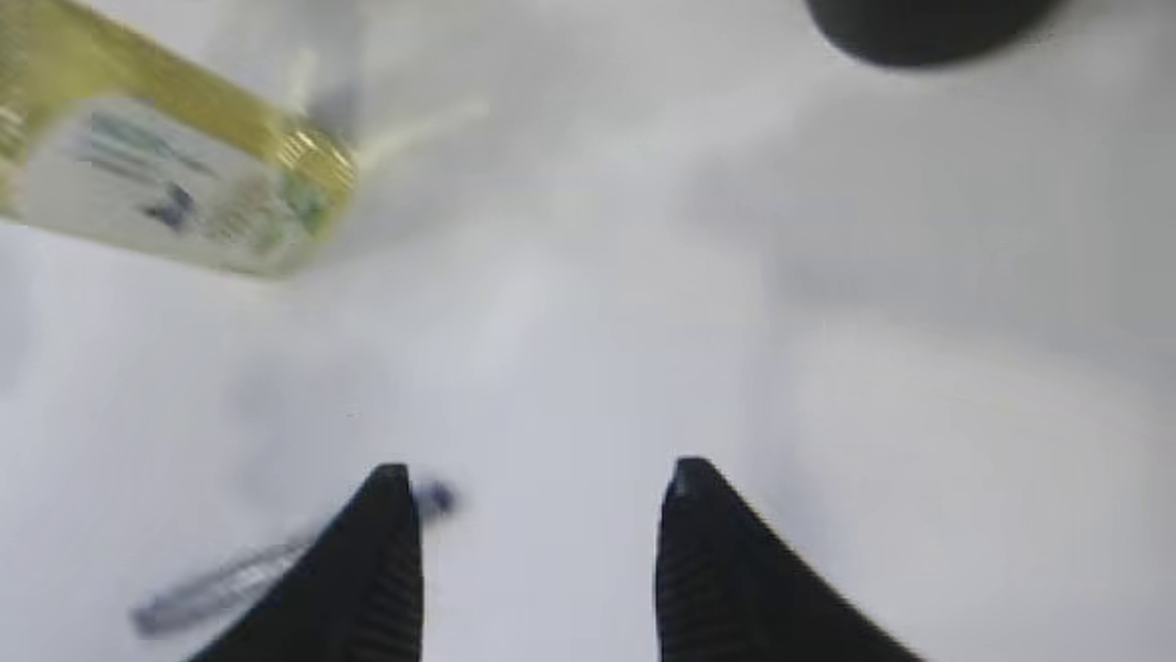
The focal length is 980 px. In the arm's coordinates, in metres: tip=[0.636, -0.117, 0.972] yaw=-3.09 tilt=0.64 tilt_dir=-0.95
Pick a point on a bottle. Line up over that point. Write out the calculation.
Bottle: pixel (120, 142)
Where the gripper would land: (750, 426)
Offset right in the image ≈ -0.157 m
Offset up in the image ≈ 0.080 m
Image right, in the arm's axes = (cos(yaw), sin(yaw)) = (cos(-3.09), sin(-3.09)) = (-0.999, -0.052)
Image up, in the arm's axes = (-sin(yaw), cos(yaw)) = (0.052, -0.999)
Move = offset right · image right + offset up · image up = -0.157 · (-0.999, -0.052) + 0.080 · (0.052, -0.999) = (0.161, -0.072) m
New position = tip + move = (0.636, -0.117) + (0.161, -0.072) = (0.797, -0.189) m
Distance to move = √(0.161² + (-0.072)²) = 0.176 m
Lined up already (within 0.02 m)? 0.176 ≥ 0.02, so no
